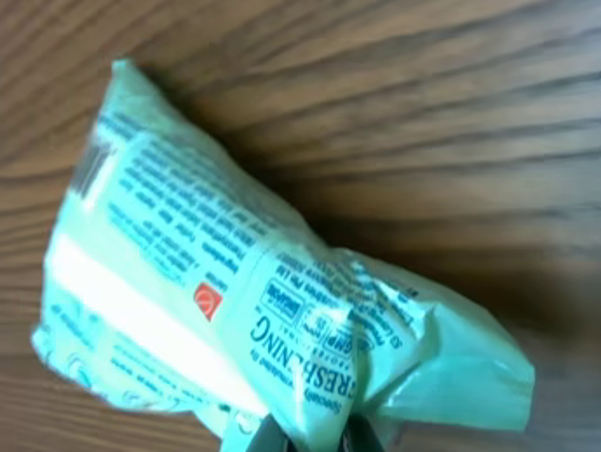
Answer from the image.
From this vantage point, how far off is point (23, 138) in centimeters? The scene depth at point (23, 138) is 20.1 cm.
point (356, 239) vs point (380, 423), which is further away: As for point (356, 239) and point (380, 423), the farther away is point (356, 239).
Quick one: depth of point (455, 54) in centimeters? The camera is separated from point (455, 54) by 10.8 cm.
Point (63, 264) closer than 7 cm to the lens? no
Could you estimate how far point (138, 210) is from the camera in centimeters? From where the picture was taken, point (138, 210) is about 12.1 cm away.
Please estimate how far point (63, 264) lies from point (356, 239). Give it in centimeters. Between point (63, 264) and point (356, 239), the distance is 6.9 cm.
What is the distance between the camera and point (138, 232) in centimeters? In this image, the depth of point (138, 232) is roughly 11.9 cm.
